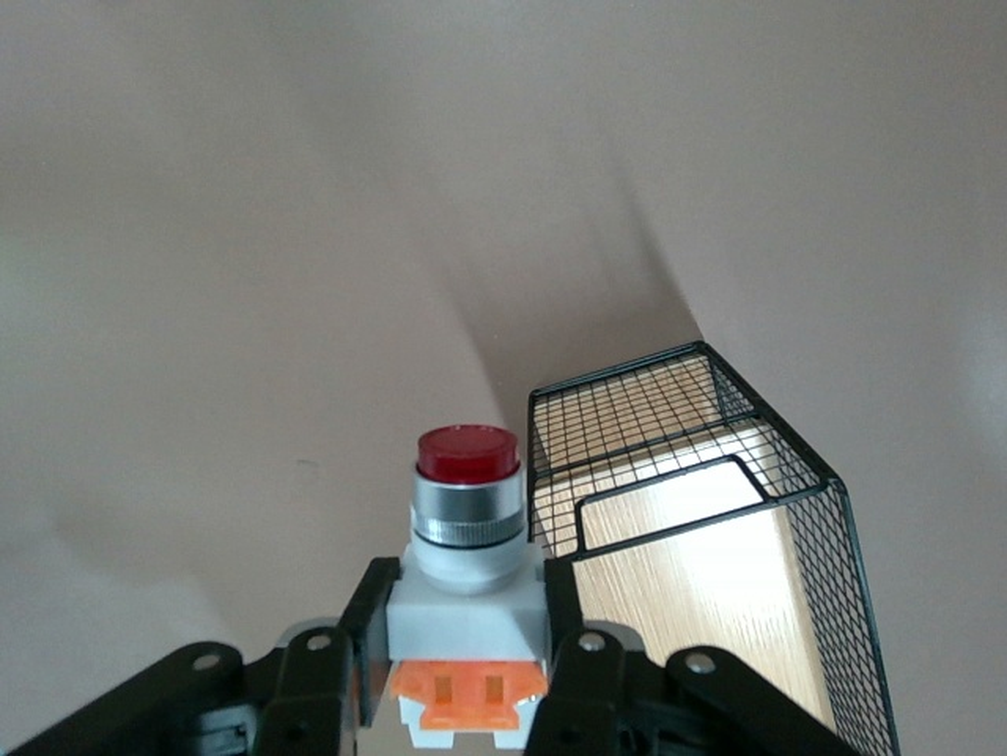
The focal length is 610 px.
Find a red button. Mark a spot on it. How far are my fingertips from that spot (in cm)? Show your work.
Where the fingertips would meet: at (470, 615), depth ≈ 16.4 cm
Red button: at (463, 455), depth ≈ 13.5 cm
Forward = object depth - fingertip depth = 13.5 - 16.4 = -2.9 cm
Right of the fingertips ≈ 0.0 cm
Down from the fingertips ≈ -4.7 cm
Total distance = √(forward² + right² + down²) = √((-2.9)² + 0.0² + (-4.7)²) = 5.5 cm
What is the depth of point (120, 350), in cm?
54.5
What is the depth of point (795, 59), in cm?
44.5
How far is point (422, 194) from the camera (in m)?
0.489
